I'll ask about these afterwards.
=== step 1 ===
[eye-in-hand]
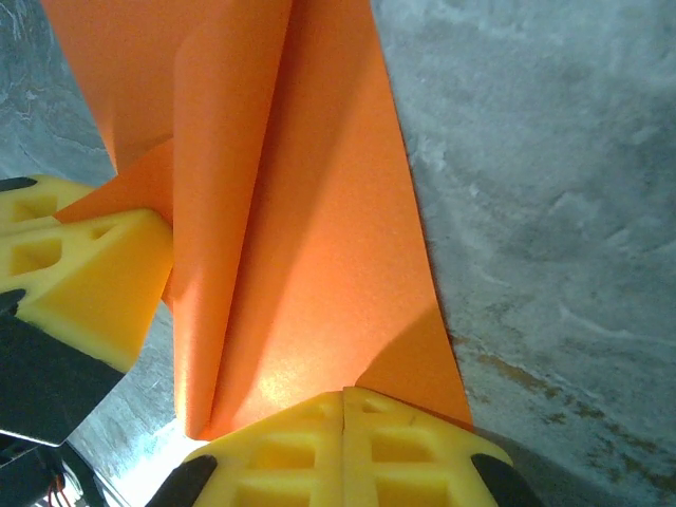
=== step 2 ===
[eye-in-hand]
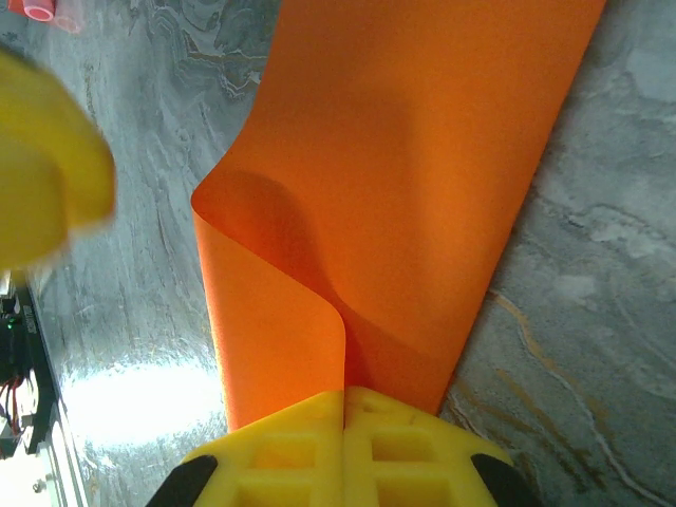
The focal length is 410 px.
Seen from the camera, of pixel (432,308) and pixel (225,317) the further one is pixel (225,317).
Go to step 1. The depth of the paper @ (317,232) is 3.2 inches.
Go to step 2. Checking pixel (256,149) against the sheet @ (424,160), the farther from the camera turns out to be pixel (256,149).
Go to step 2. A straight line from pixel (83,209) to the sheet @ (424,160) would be 2.6 inches long.
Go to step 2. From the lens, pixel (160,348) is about 7.2 inches away.
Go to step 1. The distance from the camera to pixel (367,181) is 2.8 inches.
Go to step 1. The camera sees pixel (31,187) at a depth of 4.4 inches.
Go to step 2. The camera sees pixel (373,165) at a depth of 3.8 inches.
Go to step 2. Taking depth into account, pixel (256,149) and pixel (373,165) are 2.0 inches apart.
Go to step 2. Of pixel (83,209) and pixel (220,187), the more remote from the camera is pixel (220,187).
